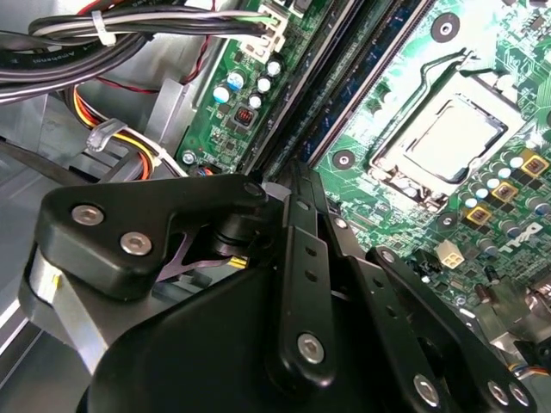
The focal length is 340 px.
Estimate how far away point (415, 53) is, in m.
0.15
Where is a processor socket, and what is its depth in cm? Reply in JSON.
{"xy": [461, 120], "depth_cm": 16.4}
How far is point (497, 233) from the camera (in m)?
0.20
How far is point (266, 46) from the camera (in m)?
0.14
